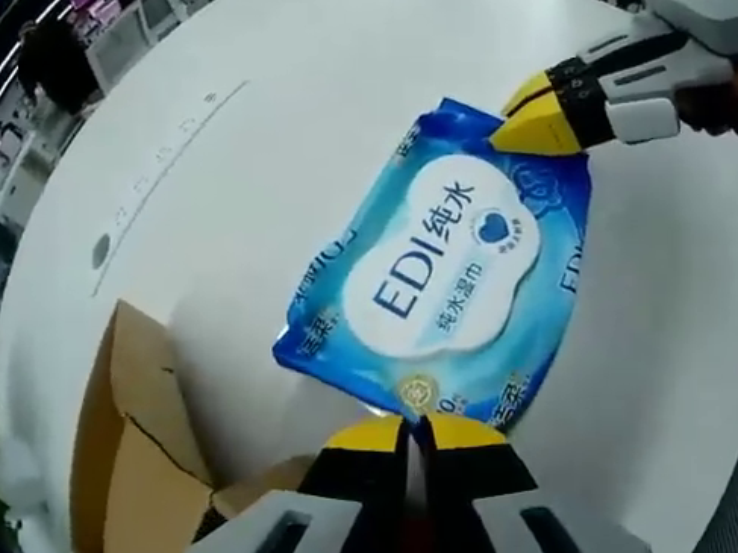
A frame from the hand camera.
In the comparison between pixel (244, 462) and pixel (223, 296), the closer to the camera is pixel (244, 462).
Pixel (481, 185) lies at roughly 15 centimetres from the camera.
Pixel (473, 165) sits 15 centimetres from the camera.
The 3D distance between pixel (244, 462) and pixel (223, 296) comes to 11 centimetres.
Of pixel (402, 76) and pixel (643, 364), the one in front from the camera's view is pixel (643, 364).
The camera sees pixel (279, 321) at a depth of 19 centimetres.
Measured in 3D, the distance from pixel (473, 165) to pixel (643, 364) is 15 centimetres.
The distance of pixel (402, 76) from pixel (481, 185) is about 16 centimetres.
